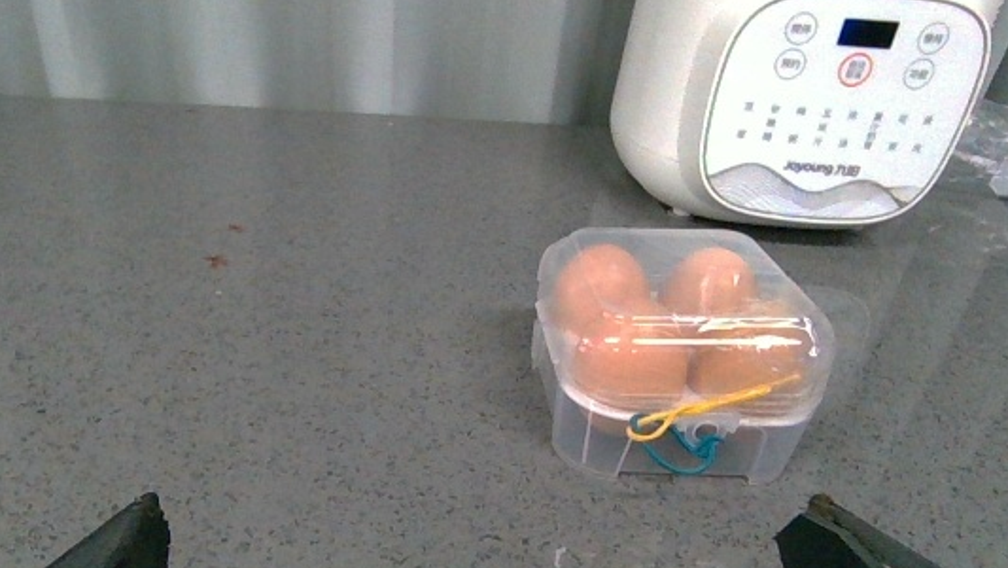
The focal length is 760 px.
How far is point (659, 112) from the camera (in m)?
0.486
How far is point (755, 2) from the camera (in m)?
0.422
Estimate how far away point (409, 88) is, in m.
0.705
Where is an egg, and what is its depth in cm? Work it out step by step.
Location: (604, 277)
Endpoints: (549, 304), (638, 262)
Size in the image = √((638 - 549)² + (304 - 262)²) = 98 px
Actual size ≈ 4.1 cm
Distance = focal length · actual size / size in the image = 760 · 4.1 / 98 = 31.8 cm
